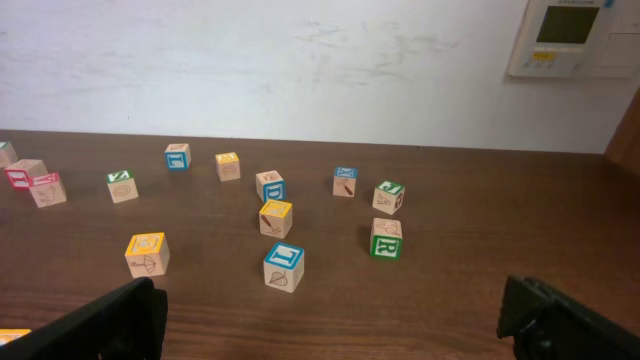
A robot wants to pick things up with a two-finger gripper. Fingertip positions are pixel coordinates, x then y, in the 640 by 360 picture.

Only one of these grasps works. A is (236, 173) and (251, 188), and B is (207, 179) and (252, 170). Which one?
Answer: B

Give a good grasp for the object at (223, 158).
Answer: [[205, 175], [251, 170]]

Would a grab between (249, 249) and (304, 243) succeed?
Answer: No

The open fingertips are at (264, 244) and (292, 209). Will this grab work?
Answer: Yes

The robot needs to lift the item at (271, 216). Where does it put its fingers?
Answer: [[256, 220], [298, 229]]

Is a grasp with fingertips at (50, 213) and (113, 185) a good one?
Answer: No

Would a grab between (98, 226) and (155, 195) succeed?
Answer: No

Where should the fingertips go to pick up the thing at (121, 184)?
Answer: [[96, 207], [151, 181]]

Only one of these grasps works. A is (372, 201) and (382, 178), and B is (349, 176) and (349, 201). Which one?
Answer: B

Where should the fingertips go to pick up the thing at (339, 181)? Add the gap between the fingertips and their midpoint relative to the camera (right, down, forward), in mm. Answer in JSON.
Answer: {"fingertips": [[322, 184], [366, 191]], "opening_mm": 64, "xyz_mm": [39, 13, 465]}

